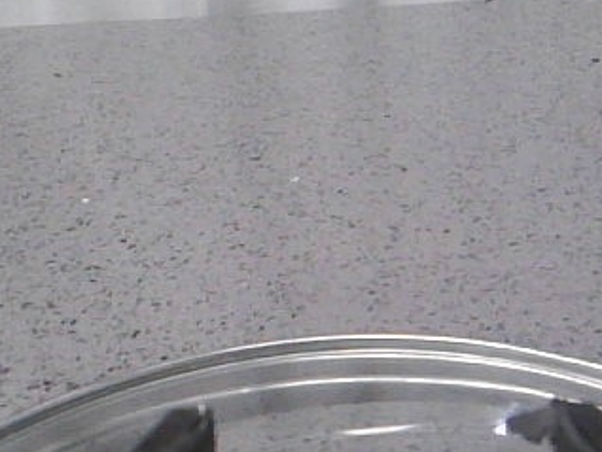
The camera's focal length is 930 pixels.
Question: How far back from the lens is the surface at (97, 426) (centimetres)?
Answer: Roughly 23.3 centimetres

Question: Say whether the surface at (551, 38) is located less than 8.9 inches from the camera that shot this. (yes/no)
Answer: No

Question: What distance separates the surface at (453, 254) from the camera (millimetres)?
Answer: Roughly 292 millimetres

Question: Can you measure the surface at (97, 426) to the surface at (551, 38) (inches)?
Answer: Roughly 12.8 inches

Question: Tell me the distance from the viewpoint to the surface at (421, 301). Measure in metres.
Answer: Roughly 0.270 metres

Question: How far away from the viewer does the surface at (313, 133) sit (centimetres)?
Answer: Roughly 38.4 centimetres

